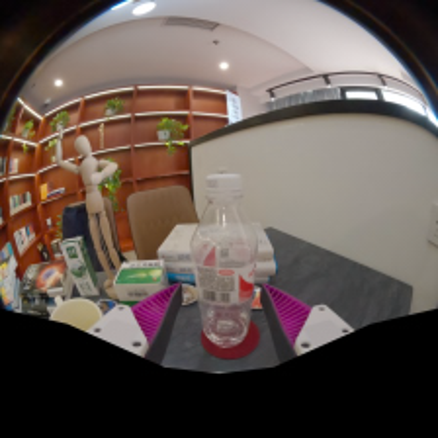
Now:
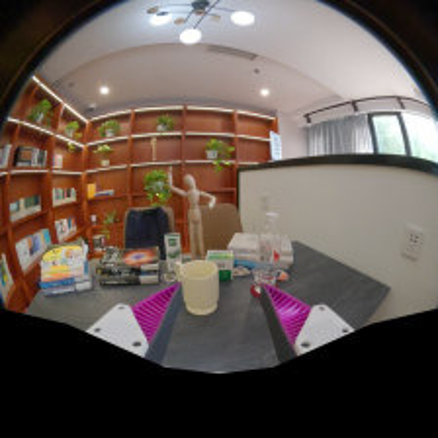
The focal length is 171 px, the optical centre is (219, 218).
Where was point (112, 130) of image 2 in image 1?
[62, 122]
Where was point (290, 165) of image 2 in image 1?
[254, 124]
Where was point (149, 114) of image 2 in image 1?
[99, 100]
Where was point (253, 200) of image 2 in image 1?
[208, 178]
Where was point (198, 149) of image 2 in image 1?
[149, 131]
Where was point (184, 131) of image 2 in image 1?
[134, 113]
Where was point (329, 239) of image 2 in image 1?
[323, 223]
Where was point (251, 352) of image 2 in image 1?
out of view
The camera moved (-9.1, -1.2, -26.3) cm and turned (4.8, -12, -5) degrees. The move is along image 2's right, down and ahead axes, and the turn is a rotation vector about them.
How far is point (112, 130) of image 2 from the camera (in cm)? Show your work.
Match in image 1: (62, 122)
Lens distortion: too large to triangulate
Depth ≈ 186.7 cm
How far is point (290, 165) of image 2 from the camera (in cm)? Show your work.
Match in image 1: (254, 124)
Lens distortion: too large to triangulate
Depth ≈ 82.6 cm
